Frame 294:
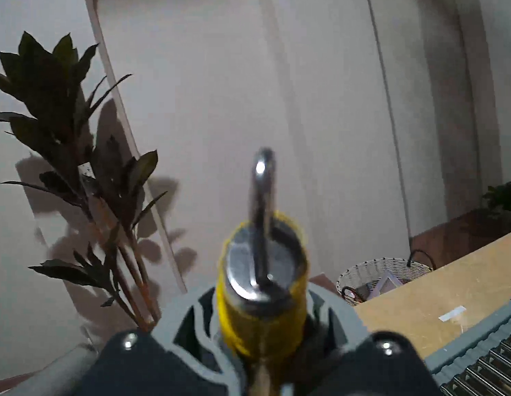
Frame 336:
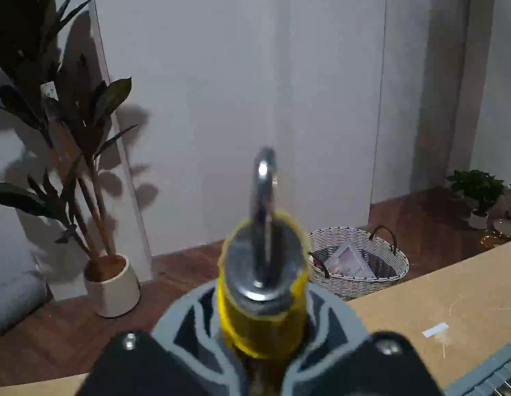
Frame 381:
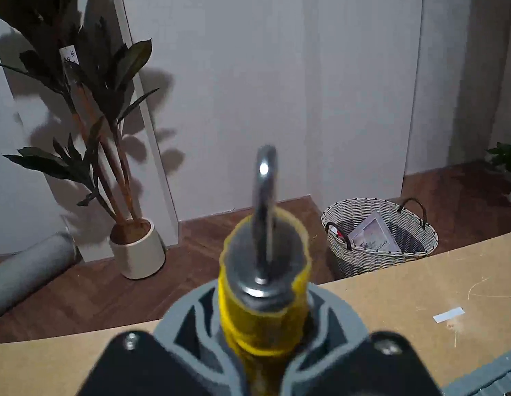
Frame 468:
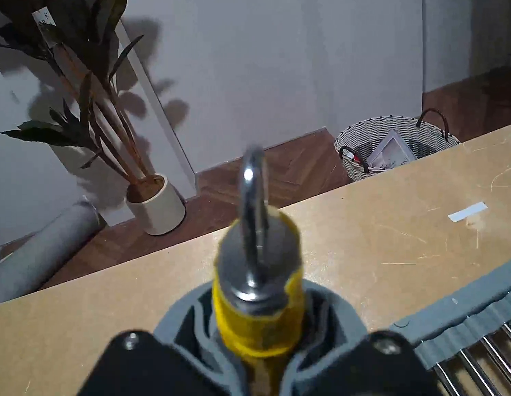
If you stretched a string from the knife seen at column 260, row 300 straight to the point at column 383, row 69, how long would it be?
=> 1.70 m
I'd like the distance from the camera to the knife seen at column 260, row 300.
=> 0.08 m
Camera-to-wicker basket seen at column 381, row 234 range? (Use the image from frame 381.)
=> 1.24 m
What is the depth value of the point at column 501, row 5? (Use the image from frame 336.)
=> 1.62 m
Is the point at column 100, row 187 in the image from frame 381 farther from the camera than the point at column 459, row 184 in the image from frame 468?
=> yep
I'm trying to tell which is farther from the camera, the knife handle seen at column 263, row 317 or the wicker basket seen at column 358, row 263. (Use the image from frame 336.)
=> the wicker basket
